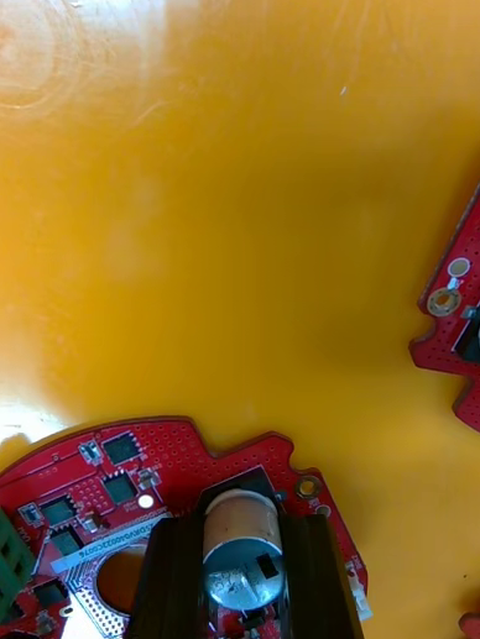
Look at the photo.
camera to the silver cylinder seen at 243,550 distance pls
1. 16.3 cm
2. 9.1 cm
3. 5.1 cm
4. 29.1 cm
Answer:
2
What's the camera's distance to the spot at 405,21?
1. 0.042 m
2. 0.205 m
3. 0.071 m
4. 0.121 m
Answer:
3
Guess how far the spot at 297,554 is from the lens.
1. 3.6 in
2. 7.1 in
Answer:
1
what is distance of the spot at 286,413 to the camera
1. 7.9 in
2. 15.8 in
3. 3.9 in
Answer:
3
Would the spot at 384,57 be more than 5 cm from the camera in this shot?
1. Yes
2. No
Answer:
1
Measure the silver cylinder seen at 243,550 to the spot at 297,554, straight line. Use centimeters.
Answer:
1.0 cm
